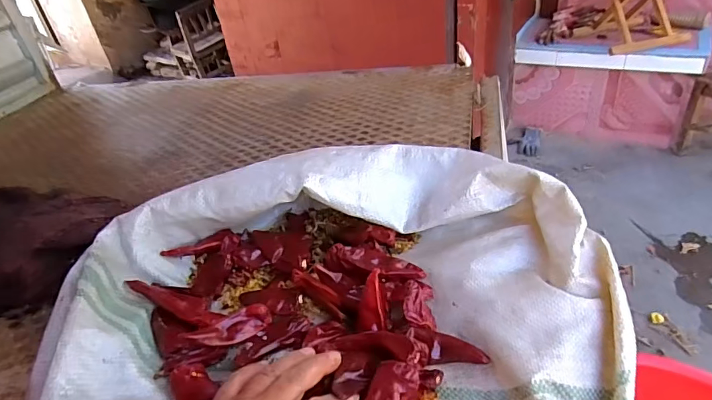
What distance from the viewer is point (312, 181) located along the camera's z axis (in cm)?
51.9

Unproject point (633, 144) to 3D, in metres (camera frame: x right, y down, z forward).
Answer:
(0.996, -0.201, 1.627)

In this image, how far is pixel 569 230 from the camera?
1.532ft

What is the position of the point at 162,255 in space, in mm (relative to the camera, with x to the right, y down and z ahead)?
(-236, 68, 554)

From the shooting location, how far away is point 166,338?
1.522 feet

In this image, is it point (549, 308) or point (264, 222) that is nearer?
point (549, 308)

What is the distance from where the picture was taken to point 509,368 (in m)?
0.397

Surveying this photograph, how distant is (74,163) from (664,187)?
1.624 metres

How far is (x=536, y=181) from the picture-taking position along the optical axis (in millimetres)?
490

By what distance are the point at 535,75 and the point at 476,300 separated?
1441 millimetres

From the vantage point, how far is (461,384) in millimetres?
413

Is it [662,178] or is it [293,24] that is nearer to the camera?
[662,178]

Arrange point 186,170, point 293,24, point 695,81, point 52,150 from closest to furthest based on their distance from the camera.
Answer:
point 186,170 → point 52,150 → point 695,81 → point 293,24

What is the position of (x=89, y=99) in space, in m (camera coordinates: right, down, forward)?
(-0.718, -0.270, 1.220)

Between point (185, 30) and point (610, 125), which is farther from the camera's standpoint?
point (185, 30)

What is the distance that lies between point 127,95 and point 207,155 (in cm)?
48.7

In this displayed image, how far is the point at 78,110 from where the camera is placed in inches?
46.15

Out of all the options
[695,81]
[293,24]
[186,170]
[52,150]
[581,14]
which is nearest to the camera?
[186,170]

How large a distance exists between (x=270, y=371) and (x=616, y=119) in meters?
1.625

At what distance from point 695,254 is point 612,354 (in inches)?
41.96

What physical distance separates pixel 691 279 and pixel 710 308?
0.099 meters

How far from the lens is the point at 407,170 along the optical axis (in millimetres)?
569

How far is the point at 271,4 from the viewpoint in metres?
1.776
